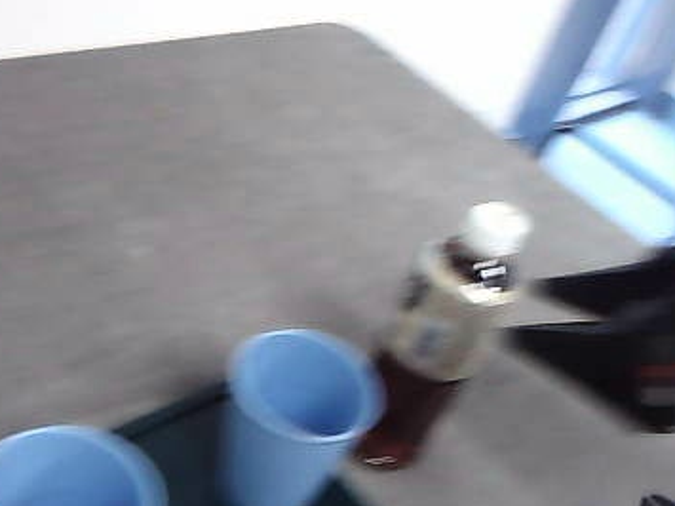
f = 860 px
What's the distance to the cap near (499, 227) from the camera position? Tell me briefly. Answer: Maybe 51.5 centimetres.
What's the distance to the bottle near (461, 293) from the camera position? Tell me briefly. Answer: Maybe 52.5 centimetres.
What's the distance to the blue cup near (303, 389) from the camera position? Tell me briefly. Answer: Maybe 55.4 centimetres.
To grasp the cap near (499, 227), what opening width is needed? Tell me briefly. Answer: Somewhere near 3.8 centimetres.
